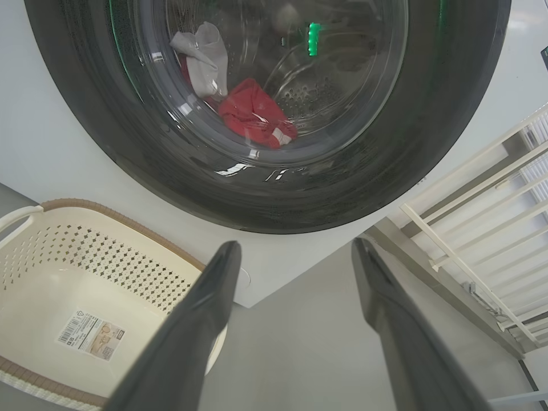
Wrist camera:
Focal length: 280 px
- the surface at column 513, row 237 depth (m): 1.6
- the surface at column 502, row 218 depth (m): 1.5
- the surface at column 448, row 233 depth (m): 1.7
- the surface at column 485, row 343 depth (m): 1.8
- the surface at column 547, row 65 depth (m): 0.3
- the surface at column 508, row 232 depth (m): 1.6
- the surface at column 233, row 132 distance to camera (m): 0.5
